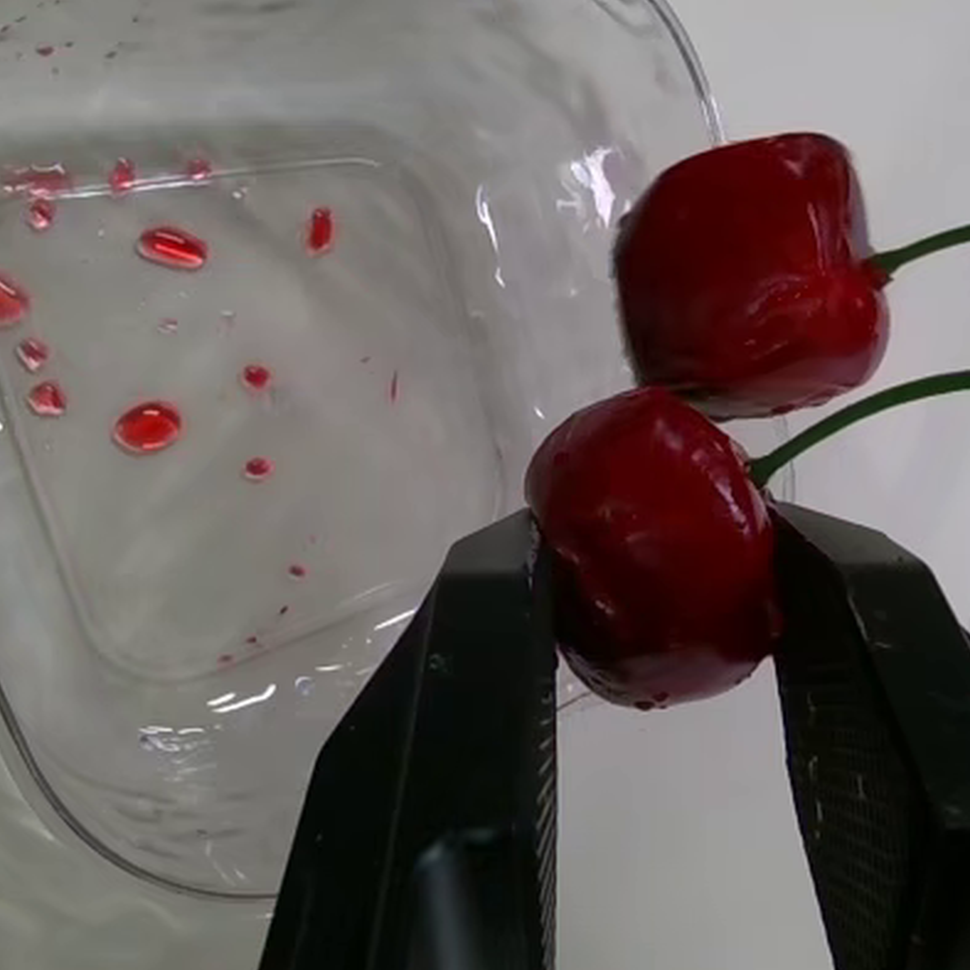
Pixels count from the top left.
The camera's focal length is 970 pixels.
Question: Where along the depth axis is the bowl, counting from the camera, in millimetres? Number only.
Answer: 202

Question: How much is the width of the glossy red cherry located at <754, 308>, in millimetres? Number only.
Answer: 26

